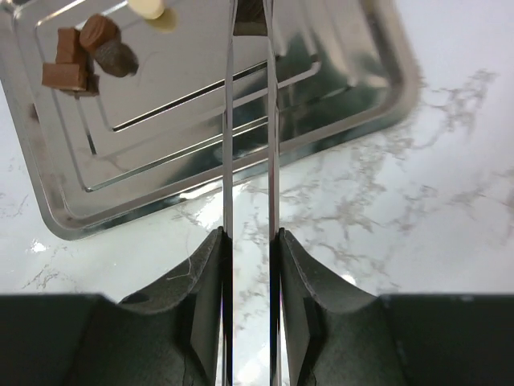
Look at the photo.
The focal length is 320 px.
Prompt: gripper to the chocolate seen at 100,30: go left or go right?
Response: left

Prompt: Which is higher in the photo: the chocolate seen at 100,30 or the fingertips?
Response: the chocolate seen at 100,30

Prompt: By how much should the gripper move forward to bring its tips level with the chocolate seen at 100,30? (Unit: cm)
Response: 21.1

